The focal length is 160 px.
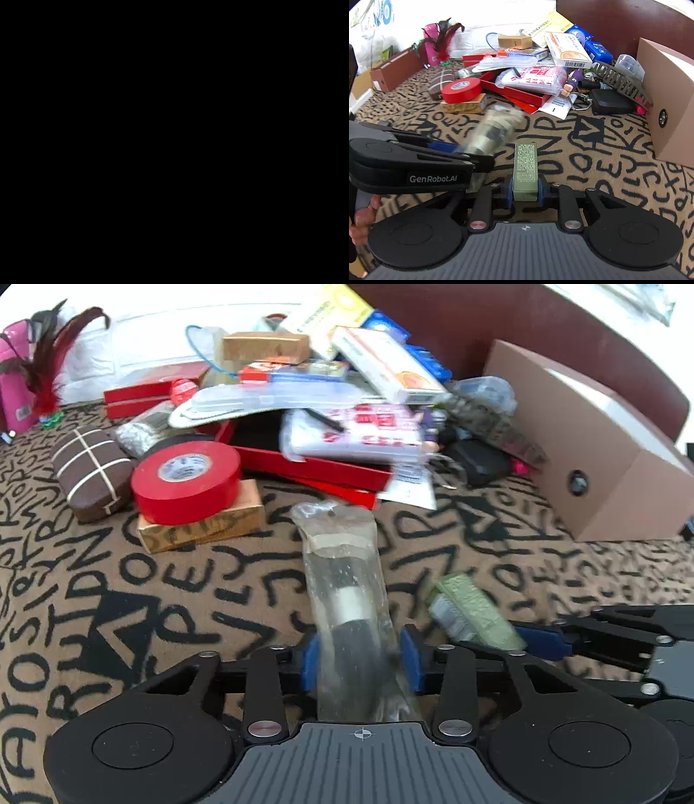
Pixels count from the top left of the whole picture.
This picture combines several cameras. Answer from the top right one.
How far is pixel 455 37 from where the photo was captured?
0.524m

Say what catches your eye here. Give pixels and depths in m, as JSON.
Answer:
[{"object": "green box", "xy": [525, 170], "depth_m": 0.136}, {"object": "red tape roll", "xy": [461, 89], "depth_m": 0.250}]

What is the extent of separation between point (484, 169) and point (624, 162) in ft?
0.540

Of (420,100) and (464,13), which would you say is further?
(464,13)

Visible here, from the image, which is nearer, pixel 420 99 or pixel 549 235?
pixel 549 235

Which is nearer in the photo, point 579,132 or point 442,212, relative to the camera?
point 442,212

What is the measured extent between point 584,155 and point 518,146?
3.38 inches

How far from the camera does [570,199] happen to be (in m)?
0.078

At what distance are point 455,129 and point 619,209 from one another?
0.803 ft

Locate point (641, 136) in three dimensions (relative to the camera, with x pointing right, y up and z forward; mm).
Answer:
(178, 5, 203)

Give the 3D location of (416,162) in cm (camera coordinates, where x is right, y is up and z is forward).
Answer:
(-5.8, -1.2, 7.0)

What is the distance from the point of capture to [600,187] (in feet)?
0.505

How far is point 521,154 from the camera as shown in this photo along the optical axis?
0.493 feet

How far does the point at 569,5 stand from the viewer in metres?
0.303

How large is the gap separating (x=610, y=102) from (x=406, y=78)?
0.698 m

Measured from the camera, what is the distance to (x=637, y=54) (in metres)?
0.279

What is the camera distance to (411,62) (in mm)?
490

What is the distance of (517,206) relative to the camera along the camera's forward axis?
0.495ft
